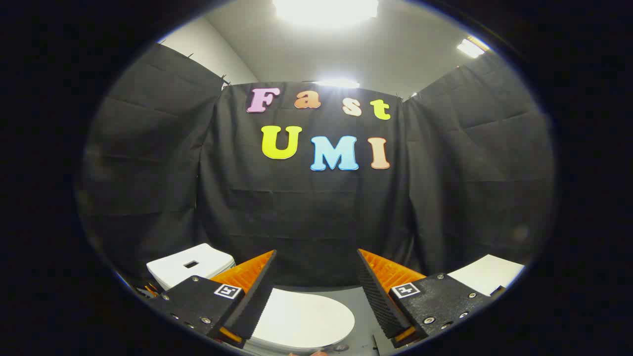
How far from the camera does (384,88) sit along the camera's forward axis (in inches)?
102.15

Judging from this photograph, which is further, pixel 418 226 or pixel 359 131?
pixel 359 131

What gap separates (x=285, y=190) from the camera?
3.801ft

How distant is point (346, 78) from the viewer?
2.509 meters

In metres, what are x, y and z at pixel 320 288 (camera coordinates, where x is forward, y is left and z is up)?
(1.051, 0.012, -0.947)

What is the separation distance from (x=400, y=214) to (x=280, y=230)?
3.084 ft

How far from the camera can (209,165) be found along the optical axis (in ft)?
3.460

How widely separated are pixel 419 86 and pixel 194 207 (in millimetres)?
4044

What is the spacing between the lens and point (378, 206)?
47.67 inches

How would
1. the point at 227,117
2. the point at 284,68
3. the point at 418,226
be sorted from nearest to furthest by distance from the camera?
the point at 418,226 < the point at 227,117 < the point at 284,68

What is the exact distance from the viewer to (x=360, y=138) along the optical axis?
4.227 feet

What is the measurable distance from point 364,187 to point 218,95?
1694mm

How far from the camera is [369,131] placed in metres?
1.310

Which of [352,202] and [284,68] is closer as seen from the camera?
[352,202]

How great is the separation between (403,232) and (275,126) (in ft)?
4.718

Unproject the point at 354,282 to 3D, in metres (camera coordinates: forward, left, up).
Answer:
(1.107, -0.273, -0.932)

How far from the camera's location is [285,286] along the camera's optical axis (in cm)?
104.8
